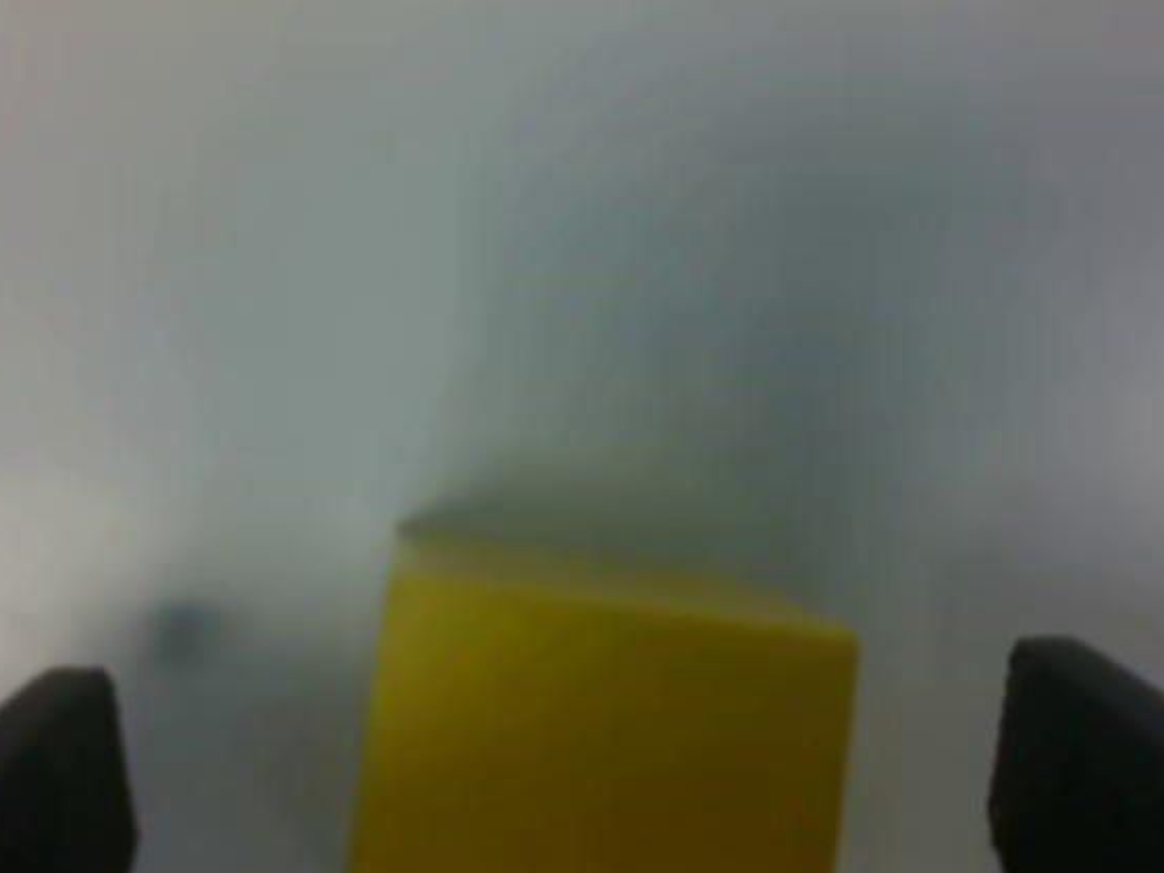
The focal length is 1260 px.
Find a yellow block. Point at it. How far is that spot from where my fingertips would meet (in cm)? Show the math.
Where the fingertips would meet: pixel (533, 713), depth ≈ 12.0 cm
Yellow block: pixel (593, 728), depth ≈ 10.3 cm
Ahead = object depth - fingertip depth = 10.3 - 12.0 = -1.7 cm
Right of the fingertips ≈ 0.4 cm
Down from the fingertips ≈ -0.3 cm
Total distance = √(ahead² + right² + down²) = √((-1.7)² + 0.4² + (-0.3)²) = 1.8 cm
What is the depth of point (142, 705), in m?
0.138
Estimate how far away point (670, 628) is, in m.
0.104
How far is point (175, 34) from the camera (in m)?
0.142
